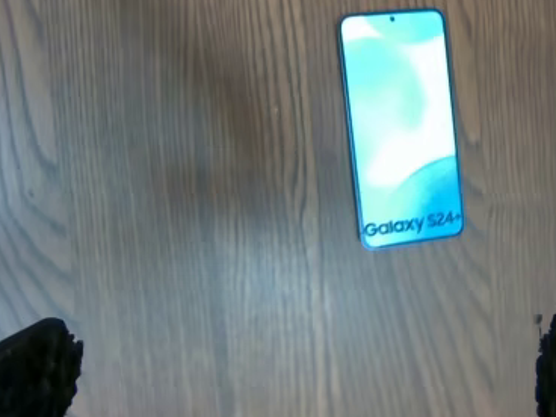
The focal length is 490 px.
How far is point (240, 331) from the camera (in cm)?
32.9
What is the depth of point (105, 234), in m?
0.311
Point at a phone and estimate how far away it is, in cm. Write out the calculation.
Location: (395, 56)
Edge pixels: (390, 12), (412, 240)
Apparent size = √((412 − 390)² + (240 − 12)²) = 229 px
Actual size ≈ 15.6 cm
Depth = focal length × actual size / apparent size = 490 × 15.6 / 229 = 33.4 cm
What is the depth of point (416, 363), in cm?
35.3
